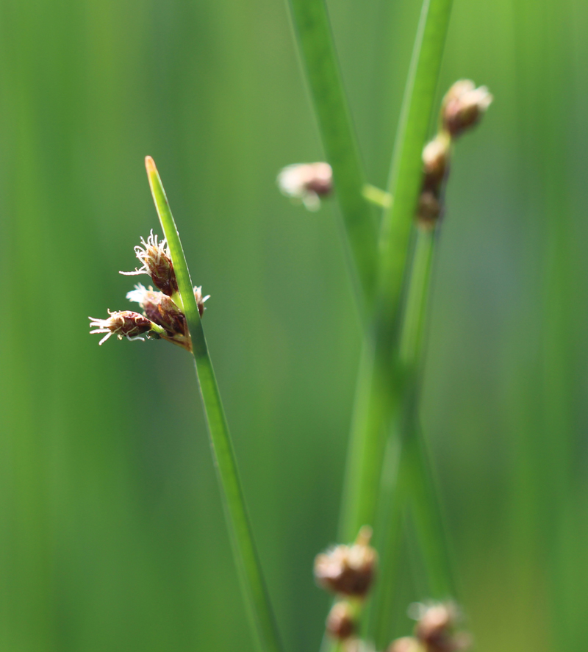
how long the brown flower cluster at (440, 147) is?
0.6 inches
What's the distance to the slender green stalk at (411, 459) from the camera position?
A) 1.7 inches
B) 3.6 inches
B
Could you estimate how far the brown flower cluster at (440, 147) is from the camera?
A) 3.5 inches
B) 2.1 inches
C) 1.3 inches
A
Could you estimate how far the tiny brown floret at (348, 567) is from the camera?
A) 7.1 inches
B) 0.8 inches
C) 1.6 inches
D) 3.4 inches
D
